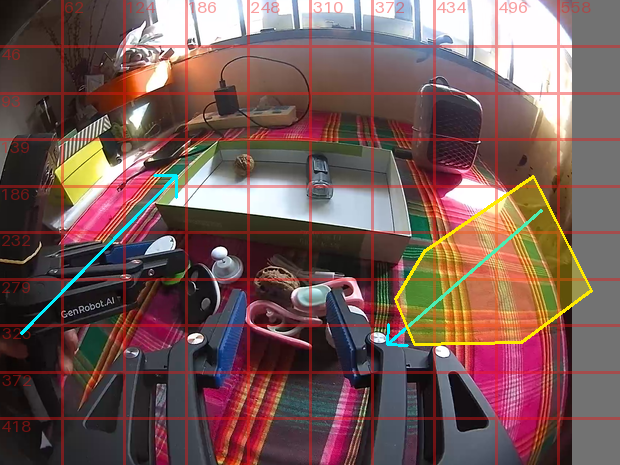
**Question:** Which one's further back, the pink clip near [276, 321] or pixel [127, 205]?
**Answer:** pixel [127, 205]

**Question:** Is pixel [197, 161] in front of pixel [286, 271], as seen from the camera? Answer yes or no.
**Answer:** No

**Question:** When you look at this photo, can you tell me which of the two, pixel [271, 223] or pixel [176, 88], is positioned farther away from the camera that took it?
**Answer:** pixel [176, 88]

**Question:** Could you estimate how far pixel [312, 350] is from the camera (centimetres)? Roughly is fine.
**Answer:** 13

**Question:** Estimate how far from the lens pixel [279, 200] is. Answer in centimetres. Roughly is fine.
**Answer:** 24

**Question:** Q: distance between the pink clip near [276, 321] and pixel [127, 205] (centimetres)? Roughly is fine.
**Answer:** 29

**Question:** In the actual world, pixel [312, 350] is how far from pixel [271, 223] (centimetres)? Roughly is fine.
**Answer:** 10

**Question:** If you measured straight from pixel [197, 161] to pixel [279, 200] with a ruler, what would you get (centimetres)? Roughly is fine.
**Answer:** 12

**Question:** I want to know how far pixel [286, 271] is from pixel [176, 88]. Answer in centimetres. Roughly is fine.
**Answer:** 67

